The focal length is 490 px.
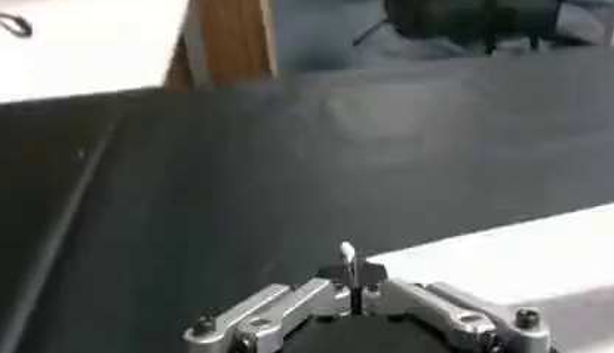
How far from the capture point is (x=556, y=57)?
0.54 metres

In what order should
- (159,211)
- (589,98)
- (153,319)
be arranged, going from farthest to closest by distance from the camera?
1. (589,98)
2. (159,211)
3. (153,319)

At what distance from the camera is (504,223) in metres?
0.36

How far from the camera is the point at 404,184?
39.9 centimetres

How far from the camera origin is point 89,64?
0.65 meters

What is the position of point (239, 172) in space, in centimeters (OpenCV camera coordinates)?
(-5.8, -0.4, 43.0)

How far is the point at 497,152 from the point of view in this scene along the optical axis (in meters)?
0.42

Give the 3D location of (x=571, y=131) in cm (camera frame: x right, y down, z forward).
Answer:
(24.0, -4.1, 43.1)

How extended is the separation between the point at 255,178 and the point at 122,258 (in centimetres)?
12.2

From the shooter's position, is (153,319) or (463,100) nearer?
(153,319)

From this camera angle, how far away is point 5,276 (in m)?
0.36

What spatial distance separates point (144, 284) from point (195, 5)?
2.908ft

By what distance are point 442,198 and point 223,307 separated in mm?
184

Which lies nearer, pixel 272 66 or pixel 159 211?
pixel 159 211

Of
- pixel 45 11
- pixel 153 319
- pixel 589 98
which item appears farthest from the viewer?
pixel 45 11

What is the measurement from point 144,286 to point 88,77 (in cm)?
38.1

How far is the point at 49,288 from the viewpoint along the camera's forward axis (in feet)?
1.14

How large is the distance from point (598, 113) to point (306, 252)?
314 mm

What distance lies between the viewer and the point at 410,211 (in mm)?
376

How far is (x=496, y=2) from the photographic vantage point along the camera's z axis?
4.863ft

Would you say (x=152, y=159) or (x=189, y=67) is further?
(x=189, y=67)

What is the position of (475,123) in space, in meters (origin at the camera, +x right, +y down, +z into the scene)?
(0.160, -0.050, 0.455)

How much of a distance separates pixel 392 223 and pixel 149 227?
0.19m
